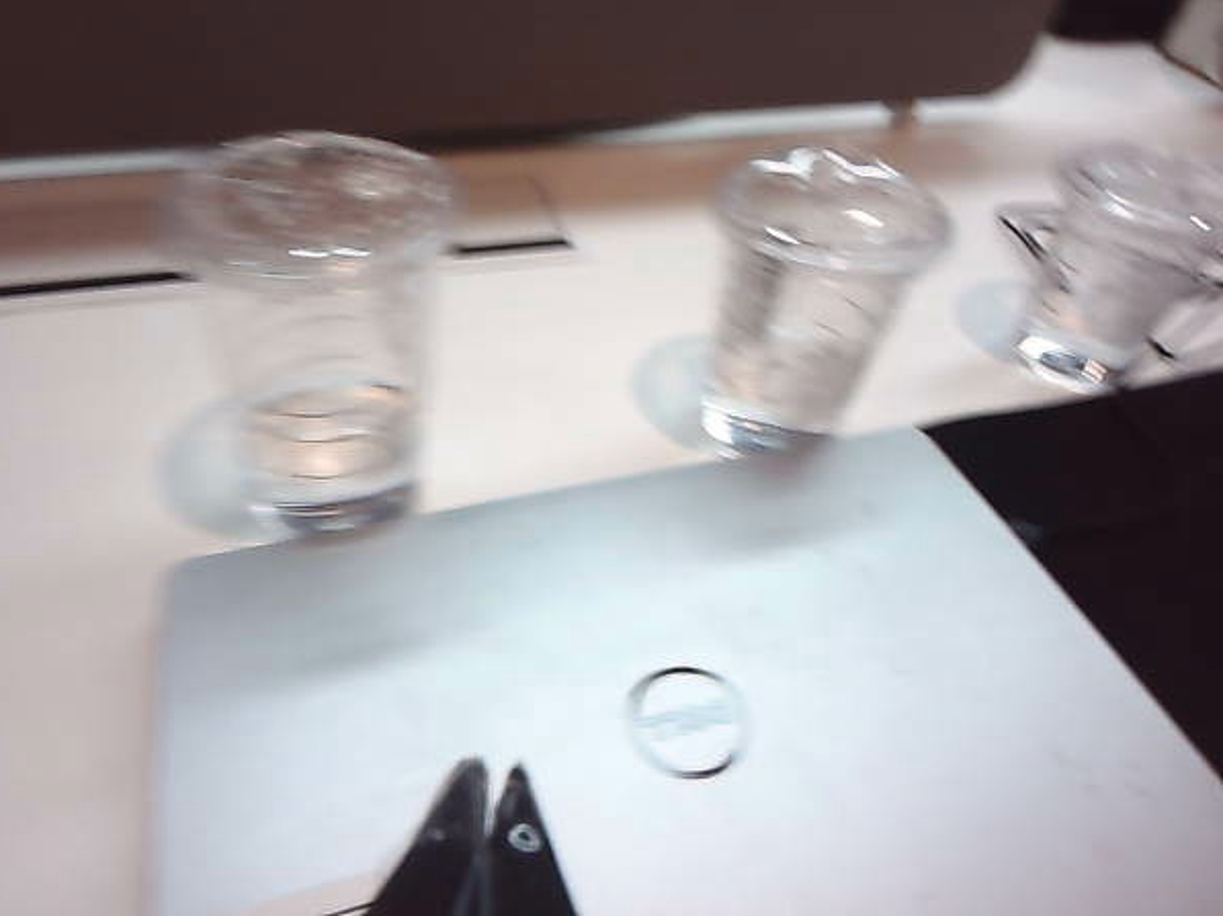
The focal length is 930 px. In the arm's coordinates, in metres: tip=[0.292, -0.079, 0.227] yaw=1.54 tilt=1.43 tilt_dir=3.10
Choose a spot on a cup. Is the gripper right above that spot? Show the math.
Cup: at (310, 234)
Spot straight below the gripper: below the picture
Offset right in the picture ≈ -0.077 m
Offset up in the picture ≈ 0.213 m
Picture right, in the arm's axes = (cos(yaw), sin(yaw)) = (cos(1.54), sin(1.54)) = (0.031, 1.000)
Picture up, in the arm's axes = (-sin(yaw), cos(yaw)) = (-1.000, 0.031)
Move = offset right · picture right + offset up · picture up = -0.077 · (0.031, 1.000) + 0.213 · (-1.000, 0.031) = (-0.215, -0.070) m
Goal = tip + move = (0.292, -0.079) + (-0.215, -0.070) = (0.077, -0.149) m
Length of the move = √((-0.215)² + (-0.070)²) = 0.226 m
Lined up (within 0.02 m)? 0.226 ≥ 0.02, so no
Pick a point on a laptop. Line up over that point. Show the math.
Laptop: at (783, 681)
Spot straight below the gripper: below the picture
Offset right in the picture ≈ 0.082 m
Offset up in the picture ≈ 0.153 m
Picture right, in the arm's axes = (cos(yaw), sin(yaw)) = (cos(1.54), sin(1.54)) = (0.031, 1.000)
Picture up, in the arm's axes = (-sin(yaw), cos(yaw)) = (-1.000, 0.031)
Move = offset right · picture right + offset up · picture up = 0.082 · (0.031, 1.000) + 0.153 · (-1.000, 0.031) = (-0.150, 0.087) m
Goal = tip + move = (0.292, -0.079) + (-0.150, 0.087) = (0.142, 0.008) m
Length of the move = √((-0.150)² + 0.087²) = 0.173 m
Lined up before the move (within 0.02 m)? 0.173 ≥ 0.02, so no
